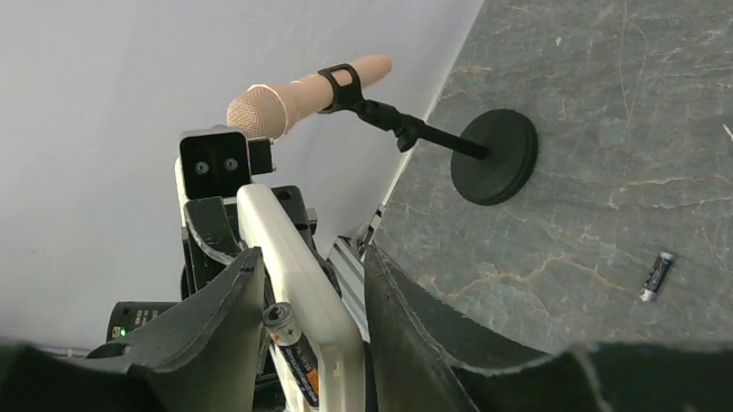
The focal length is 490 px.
What's the forward offset of the small dark cylindrical battery at pixel (665, 258) from the fingertips along the tool axis?
=> 0.126m.
Determine the left-right offset of the small dark cylindrical battery at pixel (665, 258) from the fingertips.
=> Right by 0.280m.
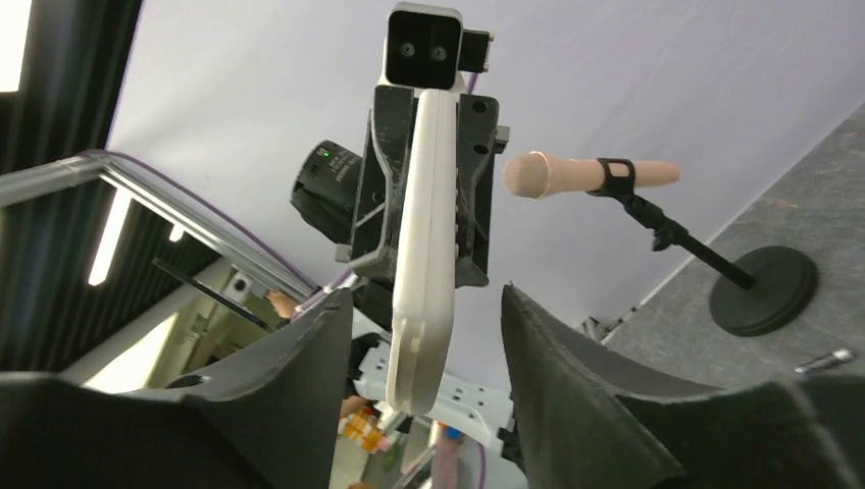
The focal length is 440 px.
What's the forward offset of the small dark cylindrical battery from the fingertips along the tool axis?
=> 0.086m.
Determine the left-right offset of the small dark cylindrical battery from the fingertips.
=> Right by 0.364m.
